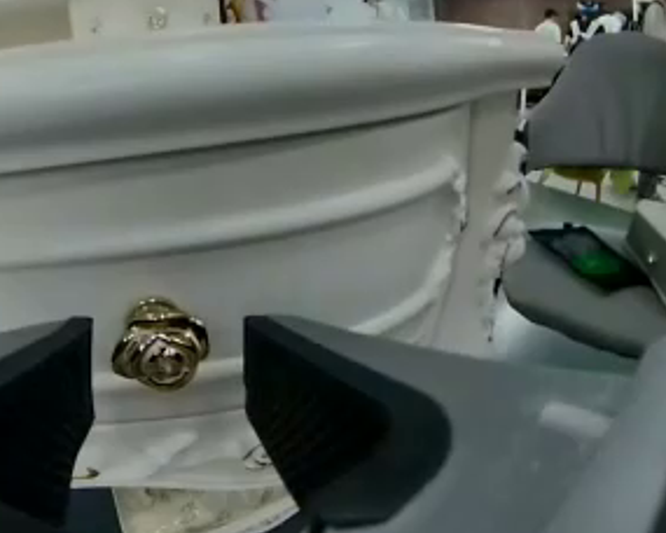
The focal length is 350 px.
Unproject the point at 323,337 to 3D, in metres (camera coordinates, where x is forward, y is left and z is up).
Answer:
(0.092, 0.002, -0.017)

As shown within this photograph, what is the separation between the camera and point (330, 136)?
114mm

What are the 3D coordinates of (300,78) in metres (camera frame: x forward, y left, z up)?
(0.090, 0.006, 0.051)

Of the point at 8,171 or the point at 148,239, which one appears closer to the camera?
the point at 8,171

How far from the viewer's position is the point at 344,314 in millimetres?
139

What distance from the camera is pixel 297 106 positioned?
9.6 cm

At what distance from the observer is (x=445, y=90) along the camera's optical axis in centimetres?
13.5

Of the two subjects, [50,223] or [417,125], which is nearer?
[50,223]

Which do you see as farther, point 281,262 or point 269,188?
point 281,262

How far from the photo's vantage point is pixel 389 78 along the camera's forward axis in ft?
0.36

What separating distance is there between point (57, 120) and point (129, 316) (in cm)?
7.6

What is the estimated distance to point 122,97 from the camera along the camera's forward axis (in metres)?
0.07

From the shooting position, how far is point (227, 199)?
0.340ft

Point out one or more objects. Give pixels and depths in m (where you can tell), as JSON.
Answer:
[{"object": "drawer", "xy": [75, 237], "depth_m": 0.083}, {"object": "grey chair", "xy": [618, 106]}]

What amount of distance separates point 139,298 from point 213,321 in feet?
0.09

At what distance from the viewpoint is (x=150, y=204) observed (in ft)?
0.30

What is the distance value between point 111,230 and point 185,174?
2.8 centimetres
